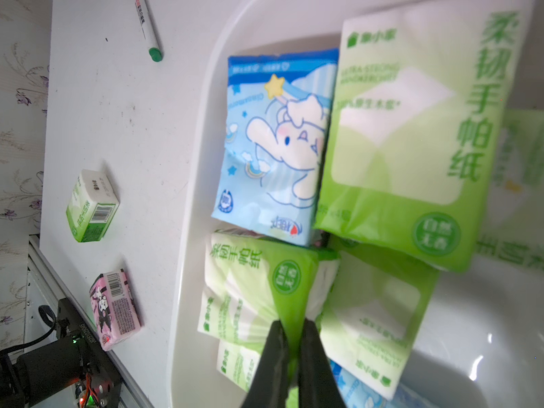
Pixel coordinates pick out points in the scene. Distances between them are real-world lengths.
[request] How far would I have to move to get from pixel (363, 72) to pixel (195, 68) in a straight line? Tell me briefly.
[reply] About 18.3 cm, straight-line.
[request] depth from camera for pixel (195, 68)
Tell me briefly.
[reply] About 21.2 cm from the camera.
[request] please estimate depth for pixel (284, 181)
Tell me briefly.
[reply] It's 9.3 cm away.
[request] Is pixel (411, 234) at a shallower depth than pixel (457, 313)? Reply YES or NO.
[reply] YES
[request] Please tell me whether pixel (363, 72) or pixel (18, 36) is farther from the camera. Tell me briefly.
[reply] Pixel (18, 36) sits farther back.
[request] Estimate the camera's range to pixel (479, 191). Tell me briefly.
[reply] It's roughly 6.1 cm from the lens.
